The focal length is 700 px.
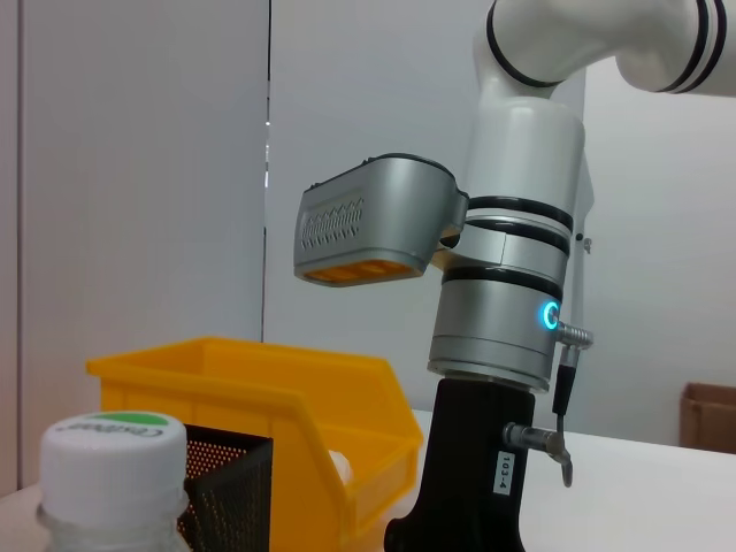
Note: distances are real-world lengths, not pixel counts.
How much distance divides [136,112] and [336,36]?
1.048ft

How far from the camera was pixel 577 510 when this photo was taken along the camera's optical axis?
0.583 metres

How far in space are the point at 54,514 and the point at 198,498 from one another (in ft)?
0.471

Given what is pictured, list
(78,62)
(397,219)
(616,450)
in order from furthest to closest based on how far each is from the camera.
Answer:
(616,450), (78,62), (397,219)

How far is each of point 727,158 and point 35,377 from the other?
1427 mm

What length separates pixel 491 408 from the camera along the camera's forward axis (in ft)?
1.167

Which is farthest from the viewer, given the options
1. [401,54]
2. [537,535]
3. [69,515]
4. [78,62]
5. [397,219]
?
[401,54]

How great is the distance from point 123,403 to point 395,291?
17.81 inches

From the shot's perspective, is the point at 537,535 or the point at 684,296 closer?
the point at 537,535

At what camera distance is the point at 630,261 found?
1566mm

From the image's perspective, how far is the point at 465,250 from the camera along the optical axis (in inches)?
14.25

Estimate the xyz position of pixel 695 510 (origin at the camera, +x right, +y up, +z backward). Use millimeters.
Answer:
(280, -193, -592)

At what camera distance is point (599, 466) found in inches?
27.25

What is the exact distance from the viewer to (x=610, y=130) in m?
1.569

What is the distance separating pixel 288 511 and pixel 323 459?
4.6 cm

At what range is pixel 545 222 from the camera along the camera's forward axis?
14.23 inches

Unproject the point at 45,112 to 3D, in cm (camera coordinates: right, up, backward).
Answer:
(-25.9, 13.8, -58.4)

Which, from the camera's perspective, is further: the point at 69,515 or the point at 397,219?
the point at 397,219

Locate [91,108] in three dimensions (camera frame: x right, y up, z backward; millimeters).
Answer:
(-240, 153, -632)

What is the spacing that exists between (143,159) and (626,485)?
1.817ft

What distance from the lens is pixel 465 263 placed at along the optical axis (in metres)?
0.366

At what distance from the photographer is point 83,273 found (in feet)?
2.067
